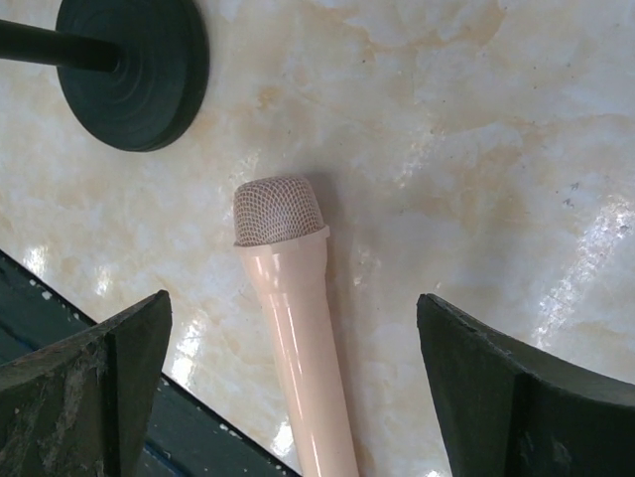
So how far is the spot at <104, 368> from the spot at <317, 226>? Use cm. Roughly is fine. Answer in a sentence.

A string stretched from the spot at <104, 368> to the spot at <317, 226> would measure 13 cm.

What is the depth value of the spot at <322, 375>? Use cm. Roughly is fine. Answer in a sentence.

The camera is separated from the spot at <322, 375> by 23 cm.

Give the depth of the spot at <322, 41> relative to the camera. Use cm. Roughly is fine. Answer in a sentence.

Along the camera's viewing axis, the spot at <322, 41> is 22 cm out.

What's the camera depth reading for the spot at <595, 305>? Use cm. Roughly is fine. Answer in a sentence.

The depth of the spot at <595, 305> is 20 cm.

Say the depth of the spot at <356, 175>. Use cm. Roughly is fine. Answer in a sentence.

The depth at the spot at <356, 175> is 23 cm.

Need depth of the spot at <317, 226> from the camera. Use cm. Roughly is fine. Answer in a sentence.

From the viewpoint of this photo, the spot at <317, 226> is 21 cm away.

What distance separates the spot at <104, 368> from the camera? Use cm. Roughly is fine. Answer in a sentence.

The distance between the lens and the spot at <104, 368> is 10 cm.

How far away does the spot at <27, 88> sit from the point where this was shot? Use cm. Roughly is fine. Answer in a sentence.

The spot at <27, 88> has a depth from the camera of 31 cm.

